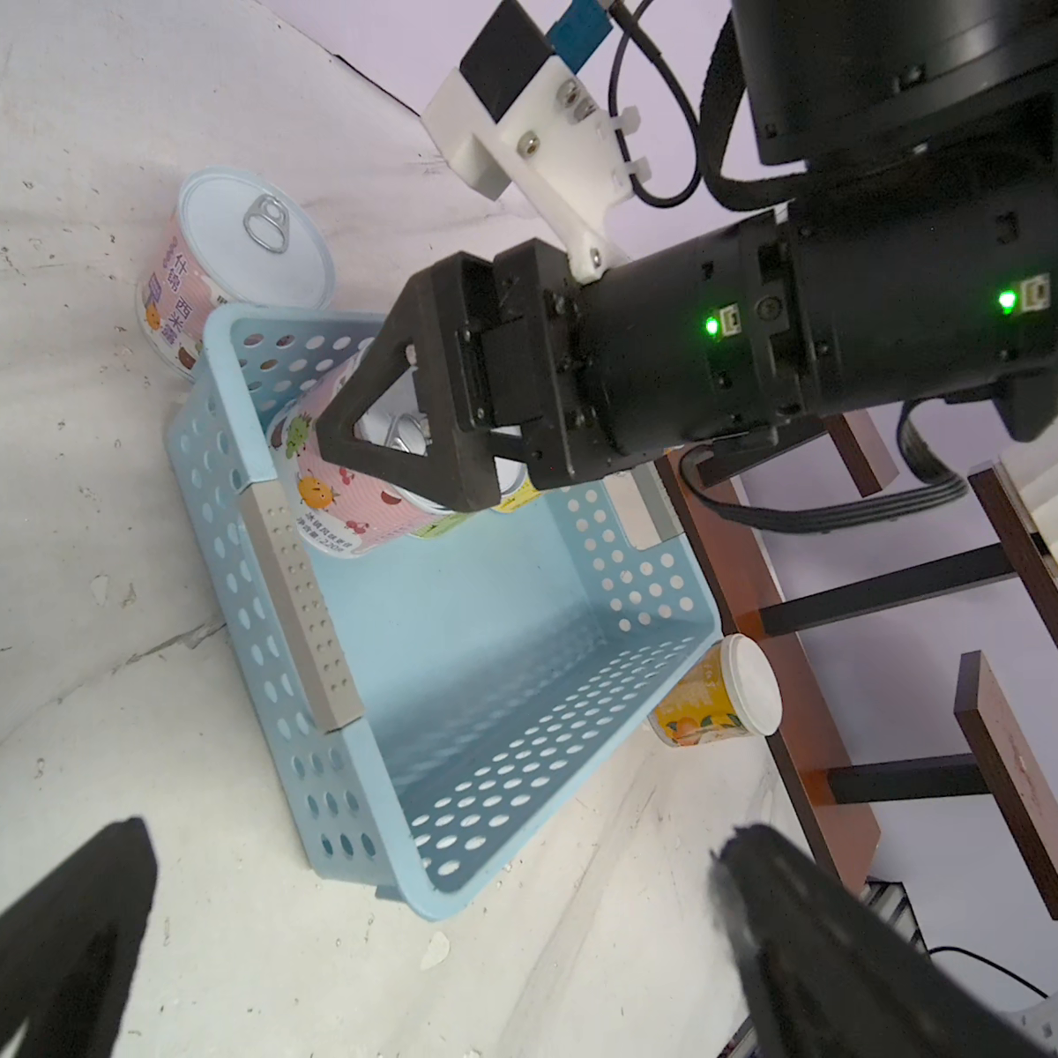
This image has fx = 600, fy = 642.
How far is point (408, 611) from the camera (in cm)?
32.7
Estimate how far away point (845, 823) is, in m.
0.582
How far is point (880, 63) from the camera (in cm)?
11.8
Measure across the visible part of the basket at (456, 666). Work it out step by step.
Real span ≈ 21.8 cm
Edges: (172, 466), (592, 772)
Apparent span = √((592 − 172)² + (772 − 466)²) = 520 px
